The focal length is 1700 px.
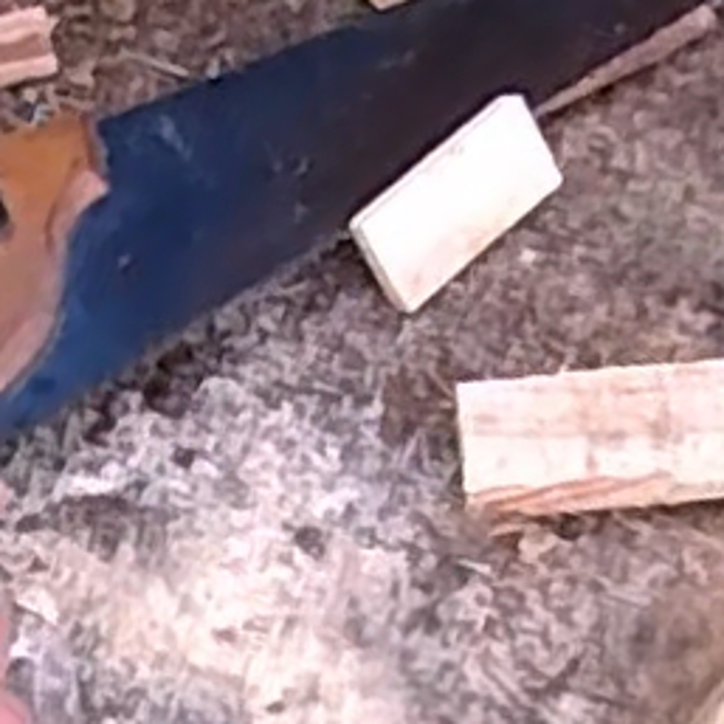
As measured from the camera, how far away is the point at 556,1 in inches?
24.65

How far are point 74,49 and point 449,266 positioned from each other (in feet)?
0.656

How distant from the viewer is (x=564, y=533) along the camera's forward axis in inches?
20.65

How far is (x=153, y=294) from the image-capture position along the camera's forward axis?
53.9 centimetres

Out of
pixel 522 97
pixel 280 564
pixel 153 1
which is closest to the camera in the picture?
pixel 280 564

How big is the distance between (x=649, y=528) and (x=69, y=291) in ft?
0.635

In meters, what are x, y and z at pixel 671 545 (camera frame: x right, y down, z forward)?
(0.091, 0.054, 0.519)

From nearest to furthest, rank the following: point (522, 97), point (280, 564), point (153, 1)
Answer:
1. point (280, 564)
2. point (522, 97)
3. point (153, 1)

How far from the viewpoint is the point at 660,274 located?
22.36 inches

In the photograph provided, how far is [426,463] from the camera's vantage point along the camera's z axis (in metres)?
0.535

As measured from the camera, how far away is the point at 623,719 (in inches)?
19.37

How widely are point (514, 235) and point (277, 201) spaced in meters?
0.081

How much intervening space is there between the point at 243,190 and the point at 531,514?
5.76 inches

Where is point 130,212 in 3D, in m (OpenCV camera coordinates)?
(-0.077, -0.050, 0.567)

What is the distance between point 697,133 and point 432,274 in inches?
4.52

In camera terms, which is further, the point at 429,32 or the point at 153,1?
the point at 153,1

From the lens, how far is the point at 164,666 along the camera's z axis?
0.500m

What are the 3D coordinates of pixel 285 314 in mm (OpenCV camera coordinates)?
(-25, -16, 567)

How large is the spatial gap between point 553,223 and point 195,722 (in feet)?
0.679

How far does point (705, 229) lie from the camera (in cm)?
57.9

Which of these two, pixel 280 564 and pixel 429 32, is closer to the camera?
pixel 280 564

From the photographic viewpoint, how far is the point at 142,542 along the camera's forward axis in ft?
1.699
